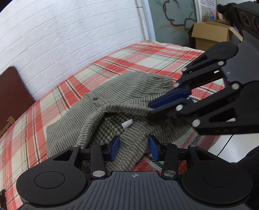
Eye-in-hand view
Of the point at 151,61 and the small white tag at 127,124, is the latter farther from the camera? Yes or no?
no
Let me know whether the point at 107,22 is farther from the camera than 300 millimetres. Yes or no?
yes
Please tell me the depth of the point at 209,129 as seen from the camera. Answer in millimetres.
~87 millimetres
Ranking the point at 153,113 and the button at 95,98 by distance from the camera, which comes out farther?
the button at 95,98
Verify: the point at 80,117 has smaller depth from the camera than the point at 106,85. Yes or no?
yes
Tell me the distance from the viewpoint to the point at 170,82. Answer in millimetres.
~189 millimetres
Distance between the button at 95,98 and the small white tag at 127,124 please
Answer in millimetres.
~110 millimetres
